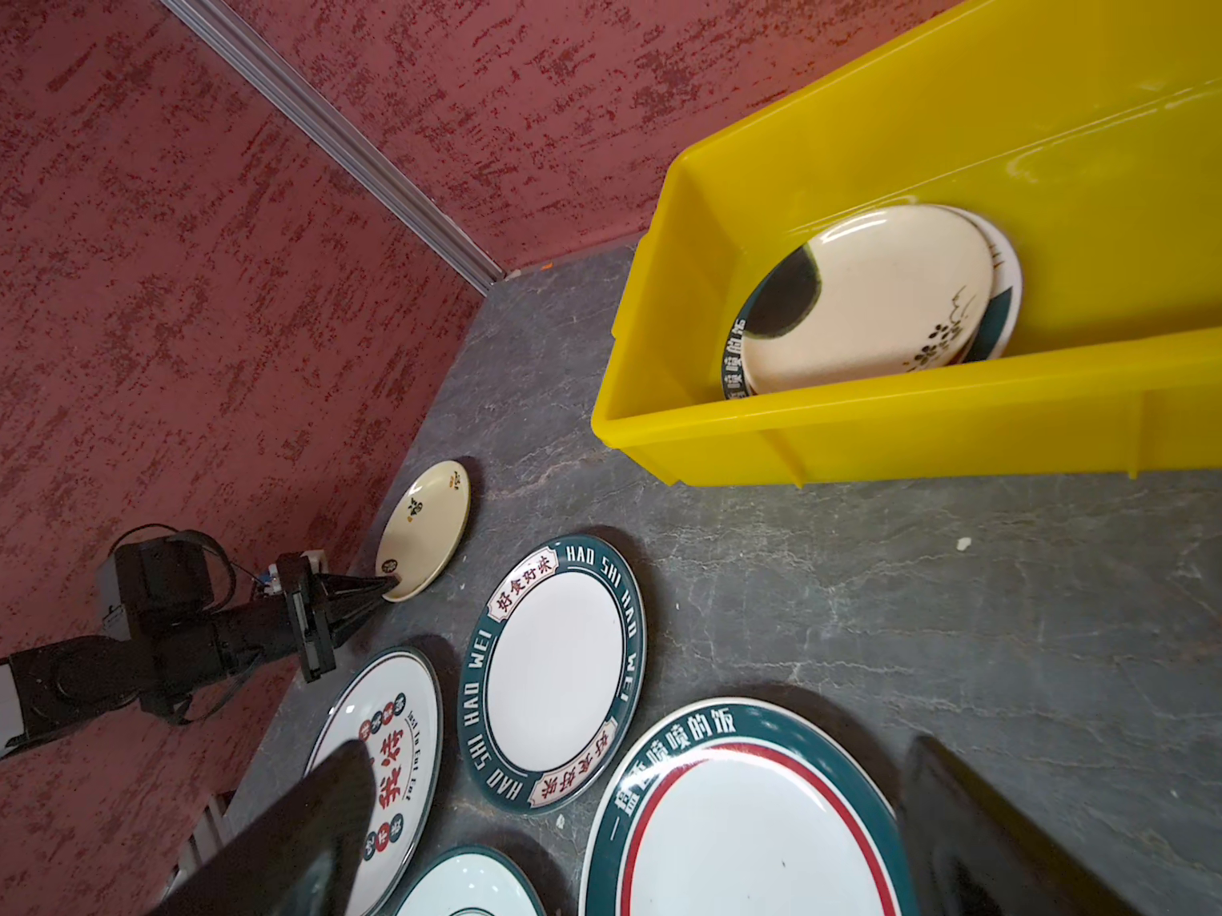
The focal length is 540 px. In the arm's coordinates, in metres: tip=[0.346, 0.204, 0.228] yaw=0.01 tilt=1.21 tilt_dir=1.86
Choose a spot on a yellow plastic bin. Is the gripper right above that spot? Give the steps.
Yellow plastic bin: at (1179, 154)
Going straight down, the gripper lands at: (929, 860)
Offset right in the image ≈ 0.219 m
Offset up in the image ≈ 0.283 m
Image right, in the arm's axes = (cos(yaw), sin(yaw)) = (cos(0.01), sin(0.01)) = (1.000, 0.010)
Image up, in the arm's axes = (-sin(yaw), cos(yaw)) = (-0.010, 1.000)
Move = offset right * image right + offset up * image up = 0.219 * (1.000, 0.010) + 0.283 * (-0.010, 1.000) = (0.216, 0.285) m
Goal = tip + move = (0.346, 0.204) + (0.216, 0.285) = (0.562, 0.489) m
Distance to move = sqrt(0.216^2 + 0.285^2) = 0.358 m
Lined up (within 0.02 m)? 0.358 >= 0.02, so no
